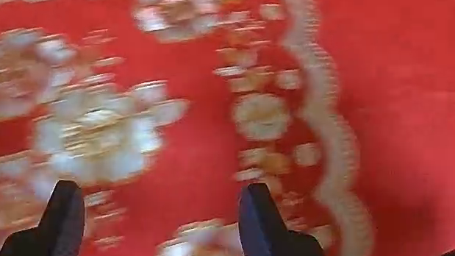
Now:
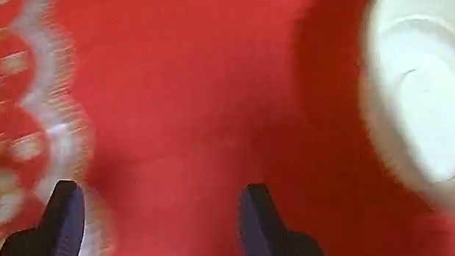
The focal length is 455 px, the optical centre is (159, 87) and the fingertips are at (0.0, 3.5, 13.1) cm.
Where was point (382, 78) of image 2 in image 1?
out of view
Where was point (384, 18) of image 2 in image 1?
out of view
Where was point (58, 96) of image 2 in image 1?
[311, 43]
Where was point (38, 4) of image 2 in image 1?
out of view
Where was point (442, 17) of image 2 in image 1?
out of view
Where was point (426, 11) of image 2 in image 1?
out of view
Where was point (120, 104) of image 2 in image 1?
[356, 56]
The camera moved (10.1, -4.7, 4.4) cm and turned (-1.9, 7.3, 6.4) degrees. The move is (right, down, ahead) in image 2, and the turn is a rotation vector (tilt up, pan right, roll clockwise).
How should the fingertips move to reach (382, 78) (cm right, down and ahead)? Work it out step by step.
Same point in image 1: out of view, so can't triangulate
Depth by eye: about 18.6 cm
Right of the camera: about 10.0 cm
Down from the camera: about -0.4 cm
Offset = (right, down, depth) - fingertips = (10.0, -0.4, 18.6) - (0.0, 3.5, 13.1) = (10.0, -3.9, 5.5) cm
Between the fingers? no
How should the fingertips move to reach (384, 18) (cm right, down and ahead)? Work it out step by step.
Same point in image 1: out of view, so can't triangulate
Depth by eye: about 20.2 cm
Right of the camera: about 11.0 cm
Down from the camera: about -3.4 cm
Offset = (right, down, depth) - fingertips = (11.0, -3.4, 20.2) - (0.0, 3.5, 13.1) = (11.0, -6.9, 7.1) cm
Between the fingers? no
